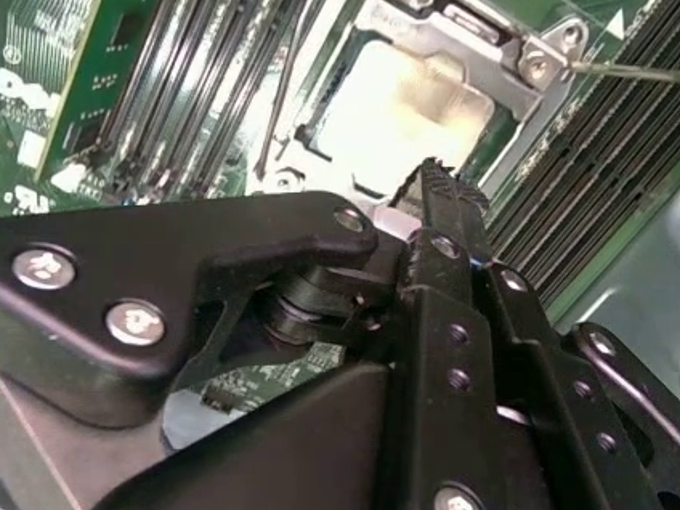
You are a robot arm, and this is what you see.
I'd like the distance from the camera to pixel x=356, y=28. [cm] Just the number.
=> 17.6
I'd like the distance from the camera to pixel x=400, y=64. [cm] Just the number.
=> 17.8
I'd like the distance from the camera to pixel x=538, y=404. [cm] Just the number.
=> 9.1
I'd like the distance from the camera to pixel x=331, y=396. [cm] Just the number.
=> 8.0
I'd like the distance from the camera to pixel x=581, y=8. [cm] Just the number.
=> 17.3
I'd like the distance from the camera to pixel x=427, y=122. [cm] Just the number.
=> 18.7
